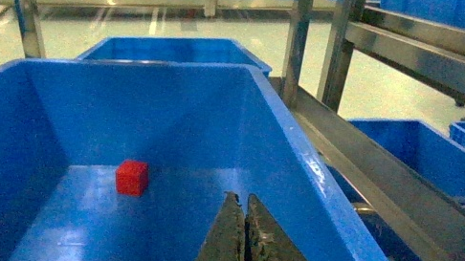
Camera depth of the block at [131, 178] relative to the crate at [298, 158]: farther.
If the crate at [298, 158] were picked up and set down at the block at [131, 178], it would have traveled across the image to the left.
